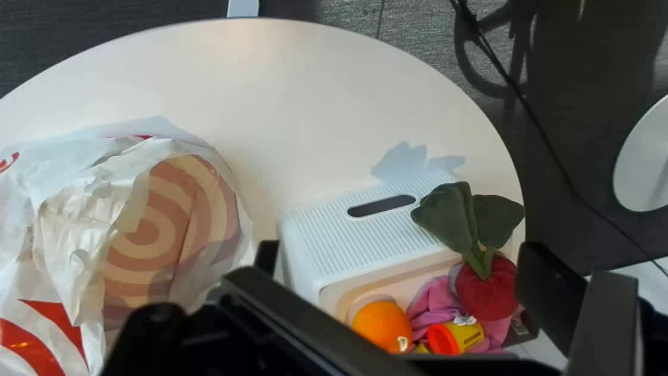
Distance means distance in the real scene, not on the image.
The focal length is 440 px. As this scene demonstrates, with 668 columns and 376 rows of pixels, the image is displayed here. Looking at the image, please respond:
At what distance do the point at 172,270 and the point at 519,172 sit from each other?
1.489m

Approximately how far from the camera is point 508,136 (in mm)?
1663

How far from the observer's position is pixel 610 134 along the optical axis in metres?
1.784

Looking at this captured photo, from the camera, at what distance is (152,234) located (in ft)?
1.937

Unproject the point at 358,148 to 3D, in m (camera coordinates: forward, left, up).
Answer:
(0.620, -0.034, 0.056)

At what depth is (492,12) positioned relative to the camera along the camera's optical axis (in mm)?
1442

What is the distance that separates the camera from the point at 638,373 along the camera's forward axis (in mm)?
86

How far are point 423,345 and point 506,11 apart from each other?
4.057ft

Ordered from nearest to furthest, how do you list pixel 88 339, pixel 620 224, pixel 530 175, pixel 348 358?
1. pixel 348 358
2. pixel 88 339
3. pixel 530 175
4. pixel 620 224

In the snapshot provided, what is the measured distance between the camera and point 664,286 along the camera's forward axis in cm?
199.1

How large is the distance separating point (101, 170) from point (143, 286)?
8.92 inches

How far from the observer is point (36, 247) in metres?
0.444

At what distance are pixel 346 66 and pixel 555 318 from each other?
469mm

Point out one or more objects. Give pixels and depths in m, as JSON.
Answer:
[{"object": "ribbed white box", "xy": [357, 237], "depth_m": 0.575}, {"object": "crumpled white plastic bag", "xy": [59, 241], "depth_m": 0.436}, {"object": "small red bullseye", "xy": [2, 165], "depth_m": 0.484}]

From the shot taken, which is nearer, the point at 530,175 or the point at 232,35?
the point at 232,35

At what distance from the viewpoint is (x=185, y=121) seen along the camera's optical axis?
530 millimetres

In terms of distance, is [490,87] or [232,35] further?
[490,87]

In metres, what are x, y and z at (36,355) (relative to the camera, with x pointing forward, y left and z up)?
(0.444, 0.310, -0.174)
